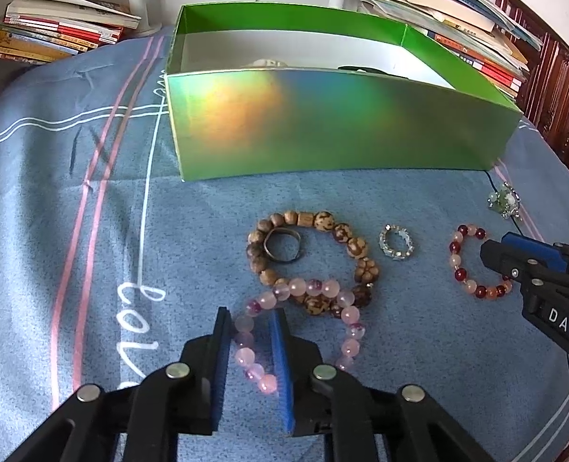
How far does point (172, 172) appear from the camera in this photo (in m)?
0.176

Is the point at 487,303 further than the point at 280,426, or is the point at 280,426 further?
the point at 487,303

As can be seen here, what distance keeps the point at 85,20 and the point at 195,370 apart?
1.560 feet

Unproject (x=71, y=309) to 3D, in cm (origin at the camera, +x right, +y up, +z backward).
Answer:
(-10.6, -3.9, -11.4)

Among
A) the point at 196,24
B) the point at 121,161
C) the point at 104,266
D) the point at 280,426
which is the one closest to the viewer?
the point at 280,426

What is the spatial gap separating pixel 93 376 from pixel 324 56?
1.227 feet

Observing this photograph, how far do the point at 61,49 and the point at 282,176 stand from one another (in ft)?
1.368

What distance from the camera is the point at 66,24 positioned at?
0.830 ft

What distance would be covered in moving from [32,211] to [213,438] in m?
0.180

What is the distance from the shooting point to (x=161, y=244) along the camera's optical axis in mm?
145

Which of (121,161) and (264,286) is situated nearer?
(264,286)

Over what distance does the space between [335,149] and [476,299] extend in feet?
0.426

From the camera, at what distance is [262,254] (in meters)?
0.146

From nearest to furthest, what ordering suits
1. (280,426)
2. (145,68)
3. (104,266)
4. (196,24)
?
1. (280,426)
2. (104,266)
3. (196,24)
4. (145,68)

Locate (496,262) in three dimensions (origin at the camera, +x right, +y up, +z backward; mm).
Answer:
(140, -18, -153)

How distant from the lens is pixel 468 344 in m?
0.132

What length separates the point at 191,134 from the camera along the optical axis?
142 mm

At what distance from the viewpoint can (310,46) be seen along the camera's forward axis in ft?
0.962

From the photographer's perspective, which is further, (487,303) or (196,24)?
(196,24)

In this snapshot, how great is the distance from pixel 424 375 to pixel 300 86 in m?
0.156

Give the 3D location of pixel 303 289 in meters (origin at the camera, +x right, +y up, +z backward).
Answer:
(0.009, -0.027, -0.133)

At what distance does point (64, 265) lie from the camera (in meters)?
0.127

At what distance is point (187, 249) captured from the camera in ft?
0.477
